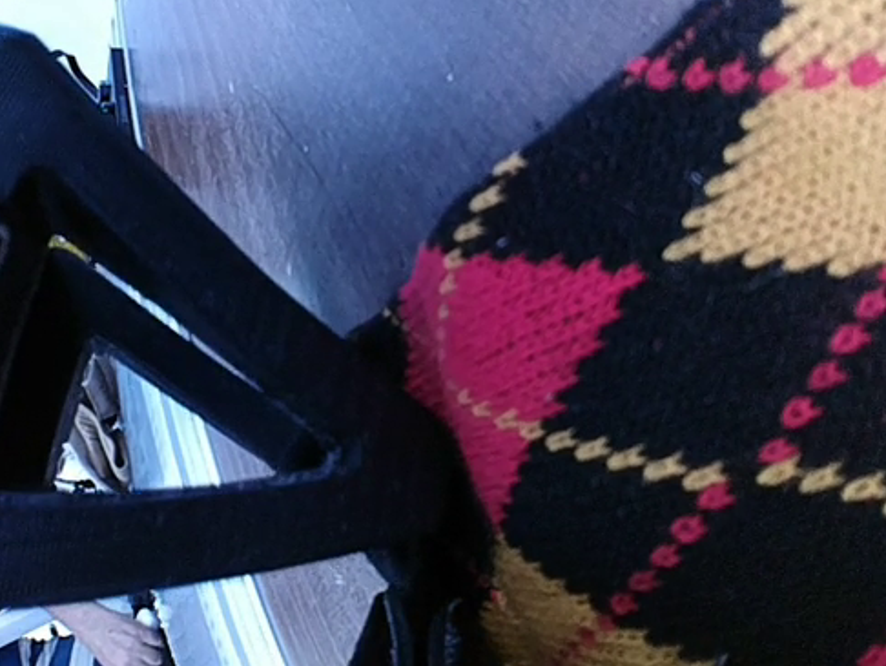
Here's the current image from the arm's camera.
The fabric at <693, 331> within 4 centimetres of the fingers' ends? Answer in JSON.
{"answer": false}

